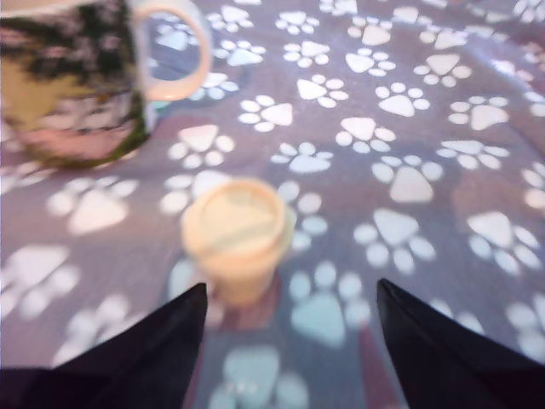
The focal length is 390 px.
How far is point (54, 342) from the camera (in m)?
0.138
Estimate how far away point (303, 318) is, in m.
0.148
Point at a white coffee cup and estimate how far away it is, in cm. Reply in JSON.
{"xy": [72, 81], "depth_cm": 15.4}
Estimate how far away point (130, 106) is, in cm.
18.2
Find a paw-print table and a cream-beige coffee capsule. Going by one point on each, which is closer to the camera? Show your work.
Paw-print table: pixel (425, 128), depth ~ 21.8 cm
Cream-beige coffee capsule: pixel (236, 234), depth ~ 12.3 cm
Compare the depths: 12.3 < 21.8
Closer to the camera: cream-beige coffee capsule
